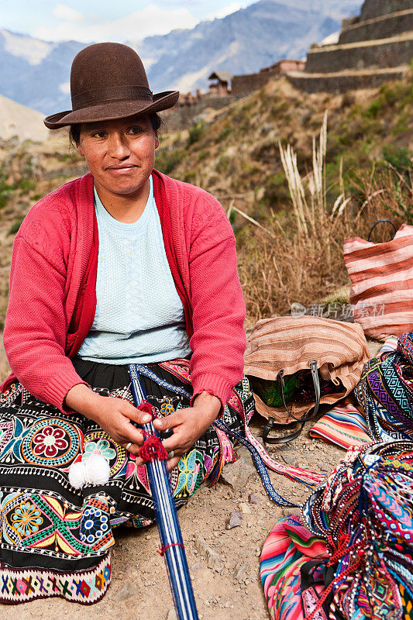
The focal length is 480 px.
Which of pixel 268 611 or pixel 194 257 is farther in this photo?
pixel 194 257

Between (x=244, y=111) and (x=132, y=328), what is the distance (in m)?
26.7

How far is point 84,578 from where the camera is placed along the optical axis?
1.32m

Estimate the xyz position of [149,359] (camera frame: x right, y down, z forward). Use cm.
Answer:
(-20, 17, 167)

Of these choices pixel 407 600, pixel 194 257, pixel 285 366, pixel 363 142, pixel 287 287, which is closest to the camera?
pixel 407 600

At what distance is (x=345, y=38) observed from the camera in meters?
24.7

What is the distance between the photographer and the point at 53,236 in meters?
1.51

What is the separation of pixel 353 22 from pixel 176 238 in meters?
30.9

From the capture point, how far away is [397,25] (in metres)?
21.7

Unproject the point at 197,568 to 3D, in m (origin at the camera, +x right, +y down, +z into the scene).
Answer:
(-0.03, 0.76, 1.42)

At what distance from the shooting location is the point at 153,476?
124 centimetres

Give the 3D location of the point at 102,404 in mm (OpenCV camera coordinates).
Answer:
(-288, 261, 1336)

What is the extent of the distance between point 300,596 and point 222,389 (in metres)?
0.57

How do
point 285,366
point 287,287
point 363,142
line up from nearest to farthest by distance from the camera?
point 285,366
point 287,287
point 363,142

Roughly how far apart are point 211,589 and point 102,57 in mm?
1533

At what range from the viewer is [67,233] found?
154 cm

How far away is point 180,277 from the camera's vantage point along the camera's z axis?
1.62m

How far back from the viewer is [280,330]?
7.36ft

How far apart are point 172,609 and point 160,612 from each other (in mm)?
34

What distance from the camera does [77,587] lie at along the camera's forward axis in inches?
52.2

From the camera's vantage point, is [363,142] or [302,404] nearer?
[302,404]

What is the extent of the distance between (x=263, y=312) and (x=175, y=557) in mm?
2611

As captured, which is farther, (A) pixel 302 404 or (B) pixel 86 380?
(A) pixel 302 404
